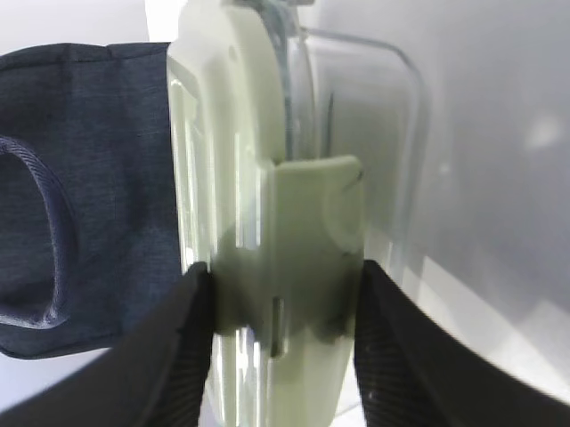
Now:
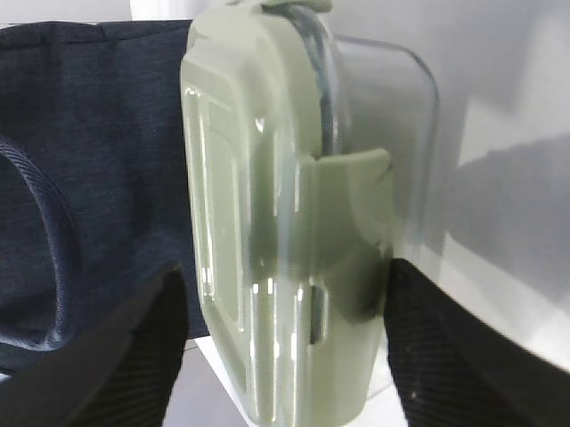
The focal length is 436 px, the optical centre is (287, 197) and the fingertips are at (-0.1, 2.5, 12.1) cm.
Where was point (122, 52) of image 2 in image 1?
[126, 70]
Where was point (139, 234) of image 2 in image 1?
[135, 230]
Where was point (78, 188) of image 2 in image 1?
[82, 187]
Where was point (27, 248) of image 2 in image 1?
[34, 239]
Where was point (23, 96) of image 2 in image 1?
[38, 106]
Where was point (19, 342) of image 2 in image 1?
[21, 321]
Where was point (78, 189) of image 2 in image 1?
[82, 188]
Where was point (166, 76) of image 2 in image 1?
[164, 90]
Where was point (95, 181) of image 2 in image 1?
[97, 181]
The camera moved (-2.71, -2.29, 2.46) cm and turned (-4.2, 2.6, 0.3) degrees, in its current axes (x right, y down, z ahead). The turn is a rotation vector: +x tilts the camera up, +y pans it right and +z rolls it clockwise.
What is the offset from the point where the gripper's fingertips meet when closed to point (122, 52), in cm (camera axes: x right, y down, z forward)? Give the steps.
In image 1: (126, 70)
Lens distortion: small
Corrected for the turn = (126, 70) rotated by (4.2, -2.6, -0.3) degrees = (98, 33)
Shift in x = 98 - 122 = -24 px
Pixels from centre = 98 - 287 = -189 px
Depth = (focal length * move right - pixels from centre * move ahead) / shift = (436 * (-2.71) - (-189) * 2.46) / (-24) = (-1181.56 - (-464.94)) / (-24) = -716.62 / (-24) = 29.9 cm
Right of the camera ~ -11.1 cm
Down from the camera ~ -9.8 cm
Offset = (right, down, depth) - fingertips = (-11.1, -9.8, 29.9) - (-0.1, 2.5, 12.1) = (-11.0, -12.3, 17.8) cm
Between the fingers? no
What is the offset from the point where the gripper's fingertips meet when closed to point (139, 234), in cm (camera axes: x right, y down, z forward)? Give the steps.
In image 1: (135, 230)
Lens distortion: small
Corrected for the turn = (135, 230) rotated by (4.2, -2.6, -0.3) degrees = (113, 199)
Shift in y = 199 - 234 = -35 px
Pixels from centre = 199 - 197 = 2 px
Depth = (focal length * move down - pixels from centre * move ahead) / shift = (436 * (-2.29) - 2 * 2.46) / (-35) = (-998.44 - 4.92) / (-35) = -1003.36 / (-35) = 28.7 cm
Right of the camera = (x - centre x) * depth / focal length = (139 - 287) * 28.7 / 436 = -9.7 cm
Down from the camera = (y - centre y) * depth / focal length = (234 - 197) * 28.7 / 436 = 2.4 cm
Offset = (right, down, depth) - fingertips = (-9.7, 2.4, 28.7) - (-0.1, 2.5, 12.1) = (-9.6, -0.1, 16.6) cm
Between the fingers? no
